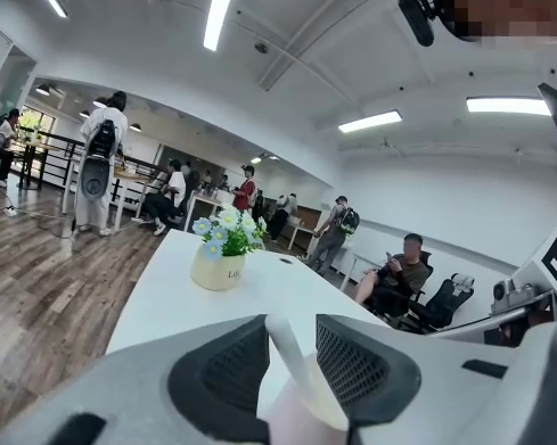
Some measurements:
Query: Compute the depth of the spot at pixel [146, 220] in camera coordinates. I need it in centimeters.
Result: 255 cm
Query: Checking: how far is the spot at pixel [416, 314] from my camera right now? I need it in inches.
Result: 63 in
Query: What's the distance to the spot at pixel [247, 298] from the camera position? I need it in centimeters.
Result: 35 cm
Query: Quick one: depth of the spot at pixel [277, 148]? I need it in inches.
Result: 149 in
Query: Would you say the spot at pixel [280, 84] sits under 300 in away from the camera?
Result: yes
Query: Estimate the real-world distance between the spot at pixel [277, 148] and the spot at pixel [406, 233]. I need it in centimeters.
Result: 328 cm
